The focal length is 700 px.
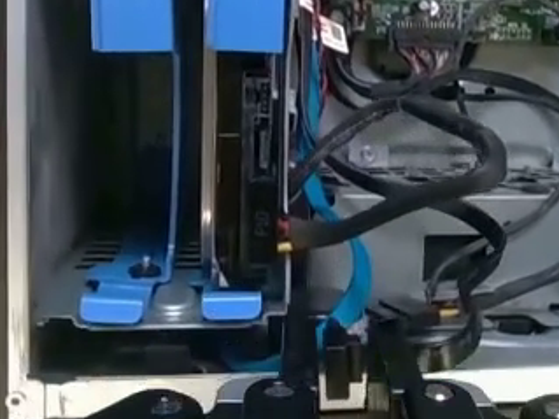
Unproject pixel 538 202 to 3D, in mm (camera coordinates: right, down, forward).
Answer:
(98, -3, 262)

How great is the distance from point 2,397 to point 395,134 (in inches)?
8.76

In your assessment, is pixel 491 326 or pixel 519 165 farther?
pixel 519 165

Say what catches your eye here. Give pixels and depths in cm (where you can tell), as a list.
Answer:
- small black connector (339, 369): 15.6 cm
- disk (254, 146): 19.3 cm
- blue wire (360, 270)
- drive cage (62, 109): 22.1 cm

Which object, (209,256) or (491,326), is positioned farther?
(491,326)

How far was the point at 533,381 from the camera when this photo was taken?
19.4 cm

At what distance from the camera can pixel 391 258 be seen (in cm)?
25.7

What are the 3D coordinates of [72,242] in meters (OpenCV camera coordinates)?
(-0.072, 0.011, 0.245)

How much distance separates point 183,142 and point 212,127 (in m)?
0.03

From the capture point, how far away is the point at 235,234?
0.641 ft

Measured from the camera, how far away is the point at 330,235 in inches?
7.24

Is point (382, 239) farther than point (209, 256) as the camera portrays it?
Yes

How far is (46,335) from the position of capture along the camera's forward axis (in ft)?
0.62

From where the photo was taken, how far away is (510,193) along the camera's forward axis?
10.33 inches

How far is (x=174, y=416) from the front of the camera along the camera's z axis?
0.346ft

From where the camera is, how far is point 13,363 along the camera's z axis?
0.18 meters

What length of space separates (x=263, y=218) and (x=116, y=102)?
15.3 cm

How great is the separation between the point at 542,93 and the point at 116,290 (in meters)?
0.24
